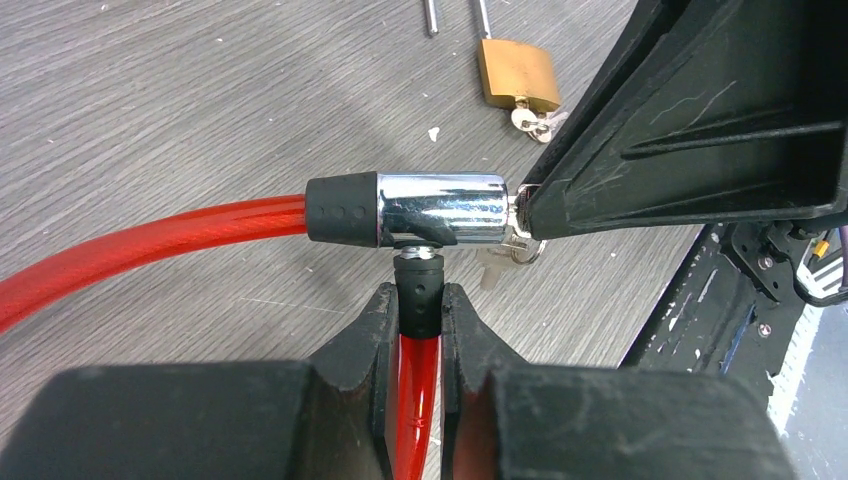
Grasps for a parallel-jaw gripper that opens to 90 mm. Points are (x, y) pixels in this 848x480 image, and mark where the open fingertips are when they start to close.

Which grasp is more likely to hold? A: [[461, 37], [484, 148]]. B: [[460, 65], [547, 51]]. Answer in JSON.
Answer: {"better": "B", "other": "slips"}

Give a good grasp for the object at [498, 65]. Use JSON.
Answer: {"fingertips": [[506, 38], [523, 146]]}

